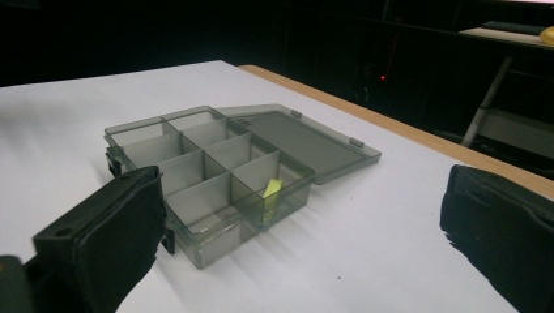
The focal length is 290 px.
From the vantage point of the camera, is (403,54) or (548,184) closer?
(548,184)

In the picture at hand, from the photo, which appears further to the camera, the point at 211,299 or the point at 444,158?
the point at 444,158

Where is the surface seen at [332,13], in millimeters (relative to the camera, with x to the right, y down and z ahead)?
(248, -635, 1255)

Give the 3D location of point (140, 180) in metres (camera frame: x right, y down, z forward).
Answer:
(-0.037, 0.007, 0.076)

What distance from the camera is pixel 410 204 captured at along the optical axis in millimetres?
305

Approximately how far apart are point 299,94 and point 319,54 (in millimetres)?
1134

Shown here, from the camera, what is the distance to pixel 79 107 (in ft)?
1.451

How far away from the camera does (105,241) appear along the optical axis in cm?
6.1

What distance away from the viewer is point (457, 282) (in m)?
0.229

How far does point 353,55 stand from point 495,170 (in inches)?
48.98

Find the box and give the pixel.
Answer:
[209, 171]

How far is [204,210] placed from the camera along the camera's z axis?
0.257 meters

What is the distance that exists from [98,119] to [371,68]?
1712 millimetres

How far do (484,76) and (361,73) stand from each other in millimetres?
632

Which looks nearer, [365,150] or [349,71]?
[365,150]

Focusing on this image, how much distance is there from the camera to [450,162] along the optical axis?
15.14 inches

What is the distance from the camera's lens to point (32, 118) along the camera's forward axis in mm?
402

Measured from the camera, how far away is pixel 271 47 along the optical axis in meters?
1.299
